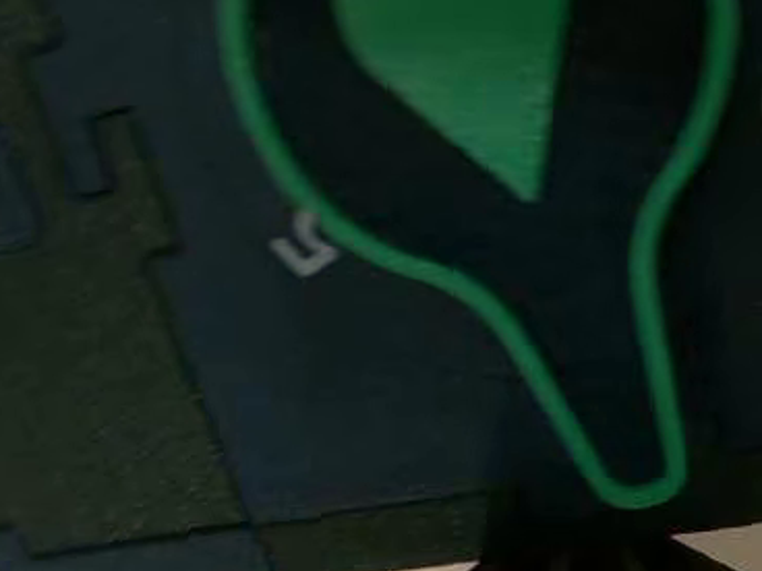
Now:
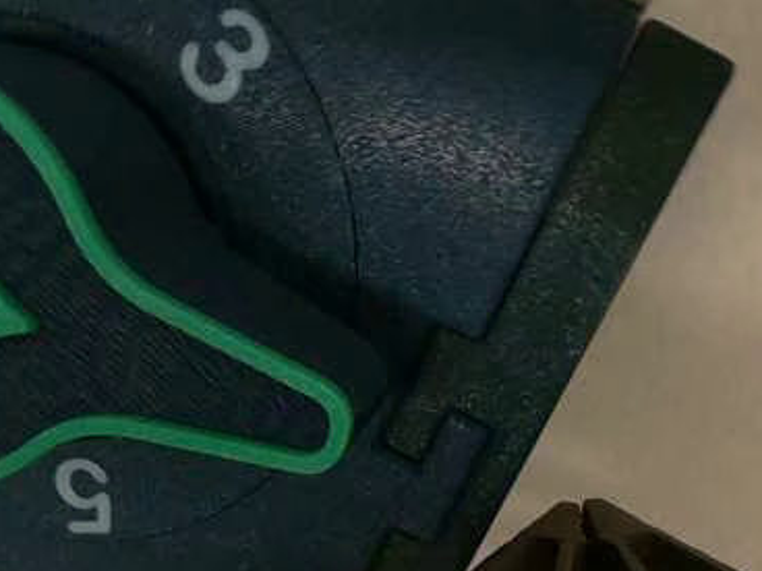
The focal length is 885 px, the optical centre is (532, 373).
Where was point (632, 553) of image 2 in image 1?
on the gripper
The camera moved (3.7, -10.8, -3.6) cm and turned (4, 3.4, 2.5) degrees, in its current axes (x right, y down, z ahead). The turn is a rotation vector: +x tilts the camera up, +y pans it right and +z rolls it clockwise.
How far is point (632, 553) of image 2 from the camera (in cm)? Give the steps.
Same point in image 1: it moves with the camera, so can't triangulate
Estimated depth ≈ 11.3 cm
